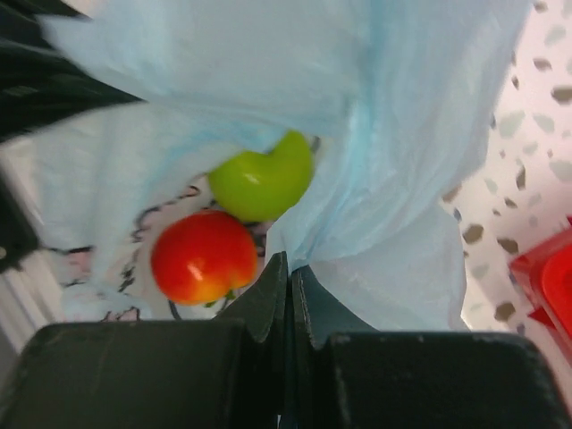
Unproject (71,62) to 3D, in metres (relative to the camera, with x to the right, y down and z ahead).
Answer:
(-0.073, -0.052, 0.114)

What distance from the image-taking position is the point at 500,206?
29.5 centimetres

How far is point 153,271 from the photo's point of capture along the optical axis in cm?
26.0

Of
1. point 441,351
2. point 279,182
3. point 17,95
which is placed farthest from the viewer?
point 279,182

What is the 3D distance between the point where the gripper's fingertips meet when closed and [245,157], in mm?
103

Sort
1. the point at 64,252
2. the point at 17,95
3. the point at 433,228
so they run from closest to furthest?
1. the point at 17,95
2. the point at 433,228
3. the point at 64,252

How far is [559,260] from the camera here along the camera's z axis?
21.8 centimetres

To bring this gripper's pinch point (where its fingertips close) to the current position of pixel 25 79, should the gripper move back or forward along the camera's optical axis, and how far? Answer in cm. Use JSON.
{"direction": "back", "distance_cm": 3.3}

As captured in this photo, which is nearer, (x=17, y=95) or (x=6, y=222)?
(x=17, y=95)

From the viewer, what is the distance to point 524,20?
0.944 feet

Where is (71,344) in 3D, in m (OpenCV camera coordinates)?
(-0.021, 0.012, 0.033)

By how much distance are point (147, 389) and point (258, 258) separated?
0.27m

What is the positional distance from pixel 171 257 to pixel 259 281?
0.16 metres

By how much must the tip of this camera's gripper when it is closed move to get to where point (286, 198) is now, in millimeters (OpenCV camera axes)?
(-3, -33, 97)

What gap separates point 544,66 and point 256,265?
0.29m

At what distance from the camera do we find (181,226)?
25.7 centimetres

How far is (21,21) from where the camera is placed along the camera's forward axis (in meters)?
0.10

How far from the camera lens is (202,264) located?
0.814 ft

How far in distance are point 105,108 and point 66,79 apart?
0.081ft

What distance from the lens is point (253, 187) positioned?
23.7 cm

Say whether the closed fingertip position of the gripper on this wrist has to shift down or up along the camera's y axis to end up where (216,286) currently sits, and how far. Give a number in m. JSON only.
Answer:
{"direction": "down", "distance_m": 0.030}

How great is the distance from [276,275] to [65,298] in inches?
11.74

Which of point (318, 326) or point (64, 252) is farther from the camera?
point (64, 252)

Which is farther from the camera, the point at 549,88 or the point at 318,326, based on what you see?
the point at 549,88

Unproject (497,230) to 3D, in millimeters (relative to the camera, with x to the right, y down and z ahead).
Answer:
(173, 9, 295)

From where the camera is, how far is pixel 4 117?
128mm

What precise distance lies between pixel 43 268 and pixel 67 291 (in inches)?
1.38
